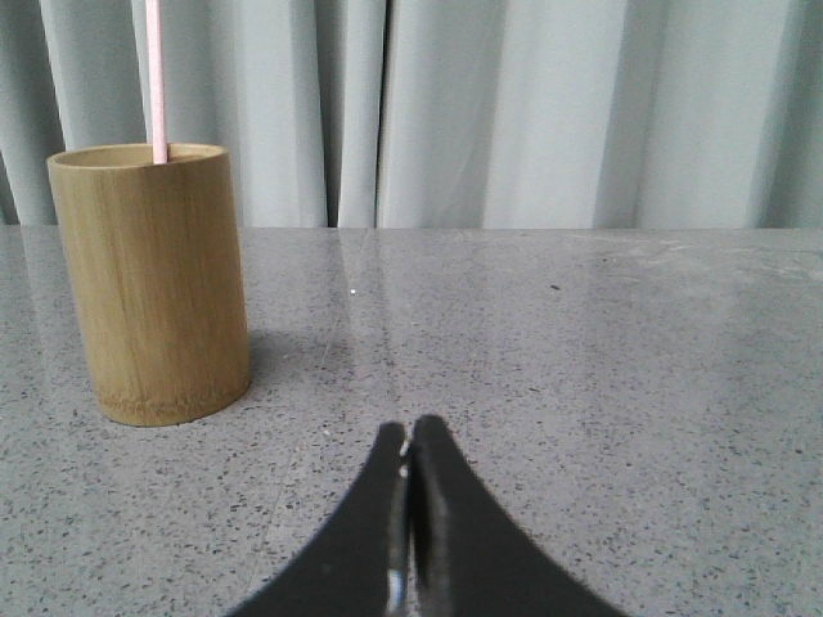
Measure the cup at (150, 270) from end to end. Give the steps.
Real size ≈ 14.8 cm
Endpoints: (136, 145), (168, 423)
Size in the image = √((168 − 136)² + (423 − 145)²) = 280 px
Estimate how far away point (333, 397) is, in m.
0.343
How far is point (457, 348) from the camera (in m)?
0.401
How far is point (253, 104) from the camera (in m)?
0.662
